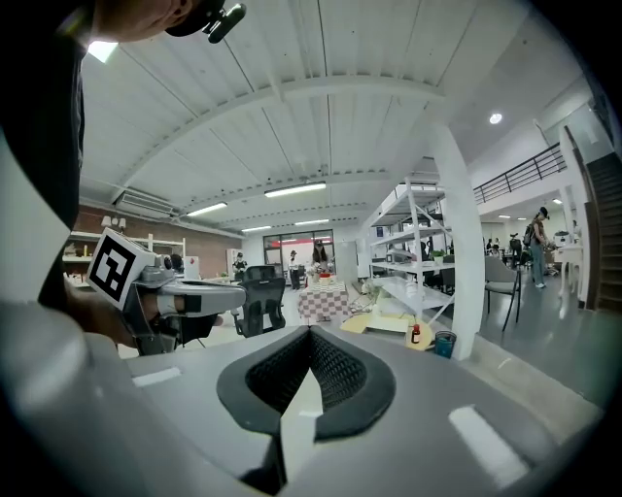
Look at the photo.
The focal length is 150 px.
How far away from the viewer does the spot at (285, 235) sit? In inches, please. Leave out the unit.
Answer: 192.8
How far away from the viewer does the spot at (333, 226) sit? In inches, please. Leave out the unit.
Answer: 201.6
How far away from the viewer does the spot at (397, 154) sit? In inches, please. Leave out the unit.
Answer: 80.7
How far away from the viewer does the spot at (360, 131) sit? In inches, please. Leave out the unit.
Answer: 63.8
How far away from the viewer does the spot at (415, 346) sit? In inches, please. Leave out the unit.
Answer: 23.4
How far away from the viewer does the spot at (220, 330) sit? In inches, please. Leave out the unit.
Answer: 87.7
